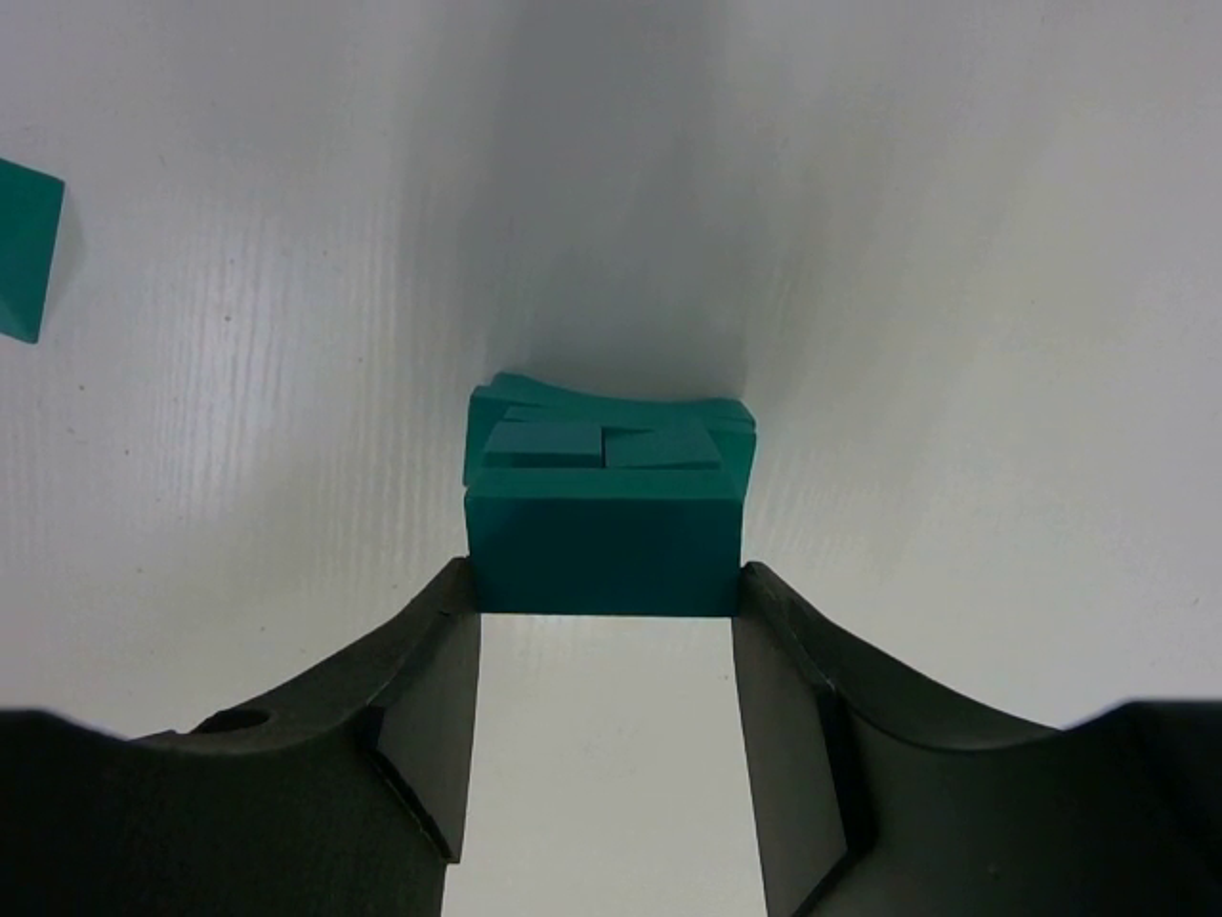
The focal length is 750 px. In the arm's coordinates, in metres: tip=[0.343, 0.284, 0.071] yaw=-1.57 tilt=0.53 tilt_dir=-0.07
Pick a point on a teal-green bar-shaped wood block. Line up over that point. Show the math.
Teal-green bar-shaped wood block: pixel (31, 195)
Where the gripper would land: (610, 577)
Gap right in the picture ~ -0.152 m
Gap up in the picture ~ 0.073 m
Picture right, in the arm's axes = (cos(yaw), sin(yaw)) = (cos(-1.57), sin(-1.57)) = (0.001, -1.000)
Picture up, in the arm's axes = (-sin(yaw), cos(yaw)) = (1.000, 0.001)
Move = gap right * picture right + gap up * picture up = -0.152 * (0.001, -1.000) + 0.073 * (1.000, 0.001) = (0.073, 0.152) m
New position = tip + move = (0.343, 0.284) + (0.073, 0.152) = (0.416, 0.436) m
Distance to move = sqrt(0.073**2 + 0.152**2) = 0.169 m
Lined up before the move (within 0.02 m)? 0.169 >= 0.02, so no
